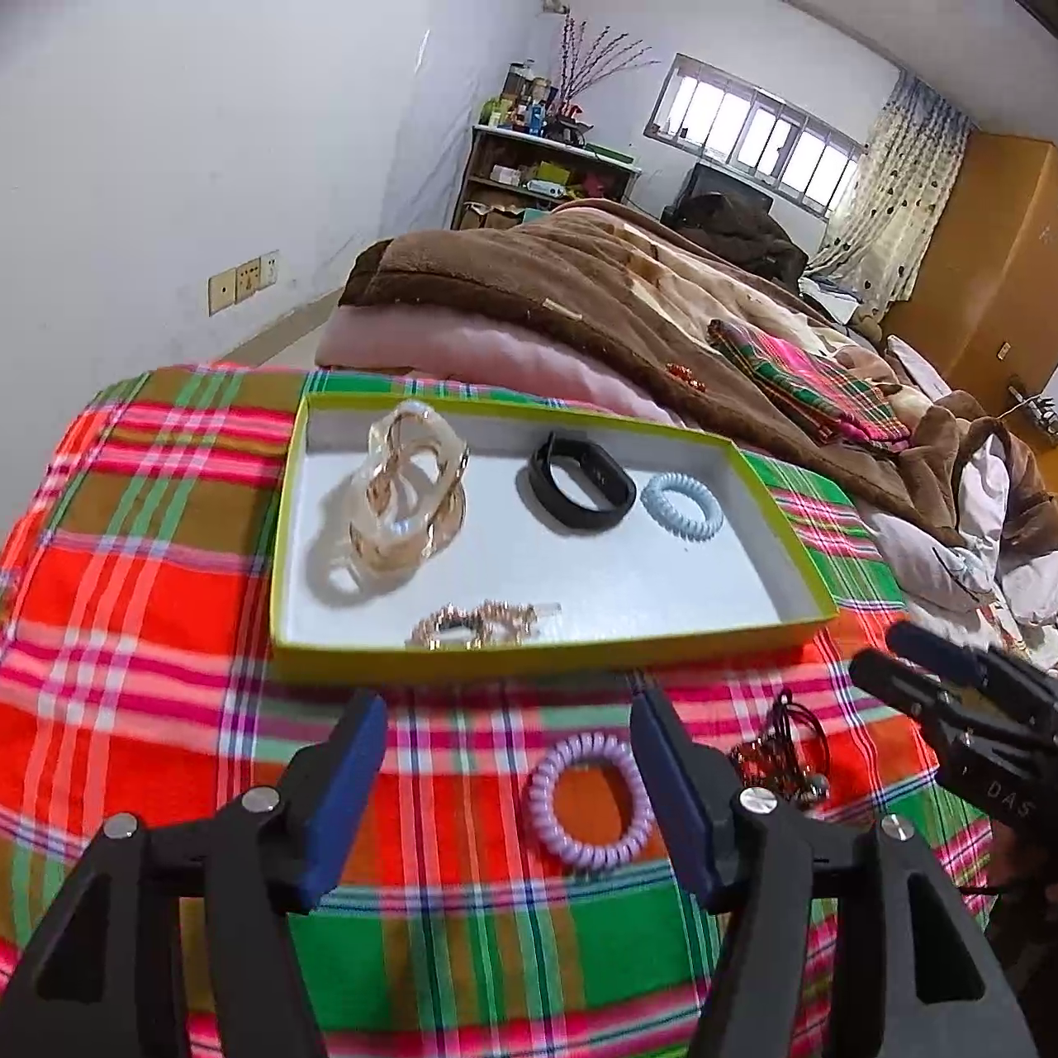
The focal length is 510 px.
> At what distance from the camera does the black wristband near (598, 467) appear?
about 0.291m
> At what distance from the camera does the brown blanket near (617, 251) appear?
about 0.706m
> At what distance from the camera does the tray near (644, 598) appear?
about 0.251m
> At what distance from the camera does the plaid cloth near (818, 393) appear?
about 0.614m
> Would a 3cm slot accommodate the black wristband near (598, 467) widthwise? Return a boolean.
false
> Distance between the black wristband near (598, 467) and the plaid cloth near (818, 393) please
about 0.556m
